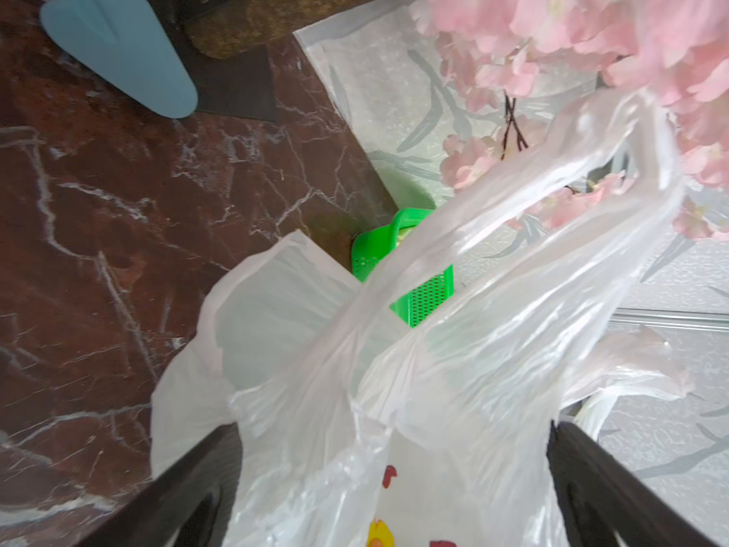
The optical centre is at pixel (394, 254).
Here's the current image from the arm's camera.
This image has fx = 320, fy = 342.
- The camera defines the axes x right, y down, z forward. What's the position of the blue trowel relative to it in meters?
= -0.210, -0.156, 0.233
